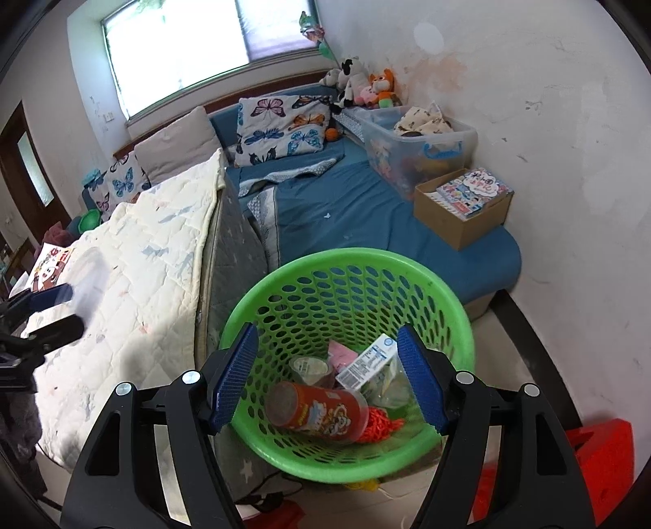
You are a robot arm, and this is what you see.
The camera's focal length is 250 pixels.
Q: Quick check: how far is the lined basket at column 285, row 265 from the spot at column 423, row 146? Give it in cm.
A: can't see any lined basket
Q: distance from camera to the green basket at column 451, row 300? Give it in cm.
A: 24.5
